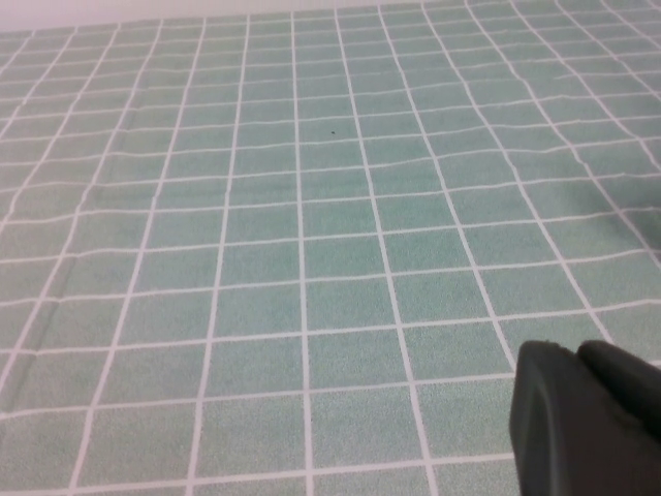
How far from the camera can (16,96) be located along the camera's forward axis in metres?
0.557

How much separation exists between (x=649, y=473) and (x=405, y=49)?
545 millimetres

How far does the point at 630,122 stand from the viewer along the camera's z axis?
17.28 inches

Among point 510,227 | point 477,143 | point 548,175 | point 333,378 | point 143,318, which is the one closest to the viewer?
point 333,378

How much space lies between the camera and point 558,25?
594 mm

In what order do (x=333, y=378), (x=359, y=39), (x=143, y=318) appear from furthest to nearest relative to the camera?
(x=359, y=39) → (x=143, y=318) → (x=333, y=378)

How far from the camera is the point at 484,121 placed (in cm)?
45.4

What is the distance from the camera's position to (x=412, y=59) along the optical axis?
554mm

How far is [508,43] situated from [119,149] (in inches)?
13.81

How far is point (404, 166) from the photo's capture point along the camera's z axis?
0.414 m

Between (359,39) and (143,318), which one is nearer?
(143,318)

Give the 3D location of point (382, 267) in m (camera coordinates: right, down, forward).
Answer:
(0.030, 0.006, 0.338)

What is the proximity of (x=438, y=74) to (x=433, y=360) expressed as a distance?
0.315 m

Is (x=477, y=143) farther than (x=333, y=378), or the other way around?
(x=477, y=143)

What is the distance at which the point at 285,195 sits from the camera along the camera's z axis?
39.8cm

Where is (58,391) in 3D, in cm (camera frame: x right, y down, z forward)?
(-12.3, 6.2, 28.8)

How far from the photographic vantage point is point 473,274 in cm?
32.8

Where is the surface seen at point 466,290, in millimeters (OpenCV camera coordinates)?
(71, 18, 318)

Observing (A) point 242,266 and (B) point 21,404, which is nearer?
(B) point 21,404

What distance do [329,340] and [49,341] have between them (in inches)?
5.53

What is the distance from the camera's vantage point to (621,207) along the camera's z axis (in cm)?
36.3

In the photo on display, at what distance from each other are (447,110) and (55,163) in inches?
11.46

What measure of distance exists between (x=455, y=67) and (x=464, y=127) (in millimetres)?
109
